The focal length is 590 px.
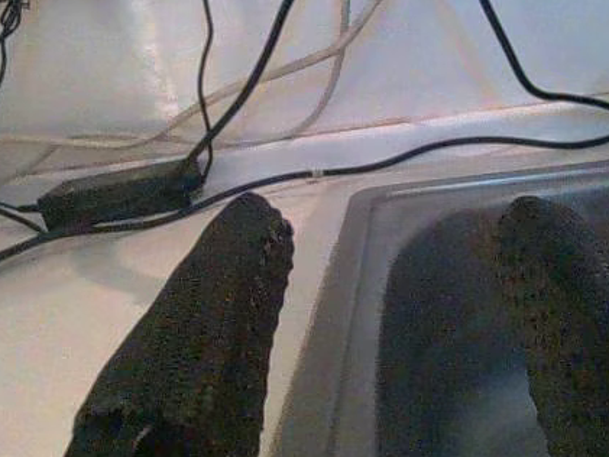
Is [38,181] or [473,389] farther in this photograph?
[38,181]

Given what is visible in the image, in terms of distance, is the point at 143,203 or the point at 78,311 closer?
the point at 78,311

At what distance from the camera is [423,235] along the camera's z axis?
1.272ft

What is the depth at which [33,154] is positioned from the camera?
568 millimetres

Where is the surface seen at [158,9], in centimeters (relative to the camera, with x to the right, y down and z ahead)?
(-12.5, -18.7, 49.8)

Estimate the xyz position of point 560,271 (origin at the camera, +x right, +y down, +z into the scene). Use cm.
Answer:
(3.5, 0.6, 7.8)

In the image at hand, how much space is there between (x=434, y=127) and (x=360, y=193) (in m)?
0.10

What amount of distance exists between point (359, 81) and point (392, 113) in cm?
4.1

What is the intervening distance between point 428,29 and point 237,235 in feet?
1.41

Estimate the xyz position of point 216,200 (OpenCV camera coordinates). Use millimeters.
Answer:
(-74, -24, 500)

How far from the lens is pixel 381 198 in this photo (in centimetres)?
44.2

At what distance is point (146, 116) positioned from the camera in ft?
1.77

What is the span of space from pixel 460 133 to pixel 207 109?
22.1 cm

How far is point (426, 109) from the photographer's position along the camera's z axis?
1.646 feet

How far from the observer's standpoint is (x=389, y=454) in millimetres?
225

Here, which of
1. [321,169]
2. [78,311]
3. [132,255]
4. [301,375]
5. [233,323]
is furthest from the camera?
[321,169]

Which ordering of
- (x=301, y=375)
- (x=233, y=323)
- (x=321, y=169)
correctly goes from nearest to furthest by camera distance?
(x=233, y=323) < (x=301, y=375) < (x=321, y=169)

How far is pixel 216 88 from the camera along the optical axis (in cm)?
51.4

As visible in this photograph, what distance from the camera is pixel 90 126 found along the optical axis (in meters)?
0.56

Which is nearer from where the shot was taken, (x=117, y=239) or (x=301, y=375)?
(x=301, y=375)

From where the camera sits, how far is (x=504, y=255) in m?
0.10

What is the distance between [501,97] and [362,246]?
211mm

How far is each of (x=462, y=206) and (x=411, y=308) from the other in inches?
3.78
